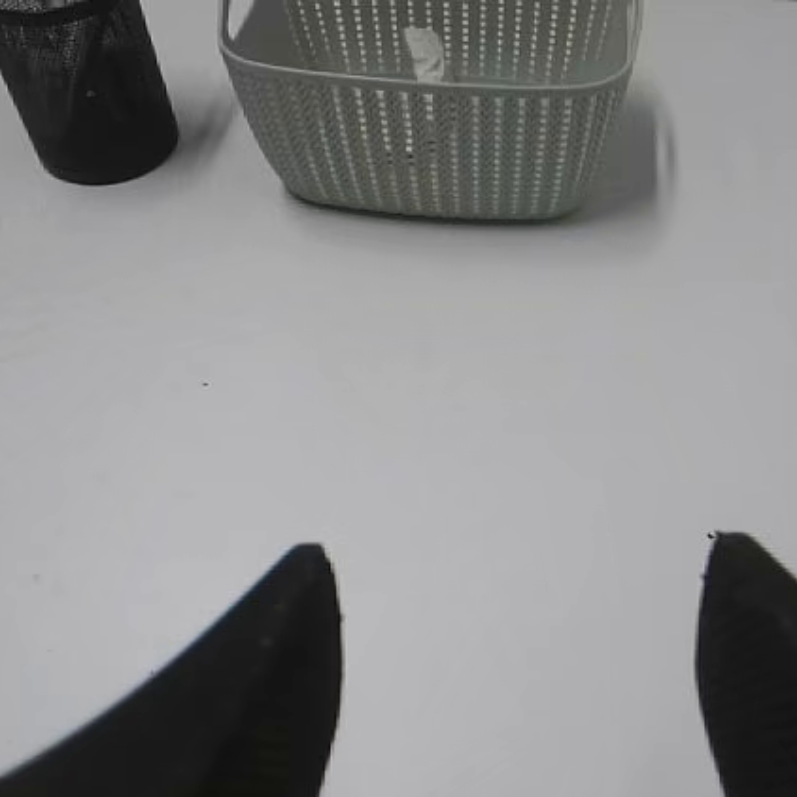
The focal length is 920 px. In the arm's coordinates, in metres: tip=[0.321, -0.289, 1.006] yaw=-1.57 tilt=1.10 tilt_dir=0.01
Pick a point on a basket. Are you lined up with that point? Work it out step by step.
Basket: at (503, 140)
Going straight down, the gripper lands: below the image
Offset right in the image ≈ -0.007 m
Offset up in the image ≈ 0.328 m
Image right, in the arm's axes = (cos(yaw), sin(yaw)) = (cos(-1.57), sin(-1.57)) = (0.001, -1.000)
Image up, in the arm's axes = (-sin(yaw), cos(yaw)) = (1.000, 0.001)
Move = offset right × image right + offset up × image up = -0.007 × (0.001, -1.000) + 0.328 × (1.000, 0.001) = (0.328, 0.007) m
Goal = tip + move = (0.321, -0.289) + (0.328, 0.007) = (0.649, -0.282) m
Length of the move = √(0.328² + 0.007²) = 0.328 m
Lined up (within 0.02 m)? 0.328 ≥ 0.02, so no
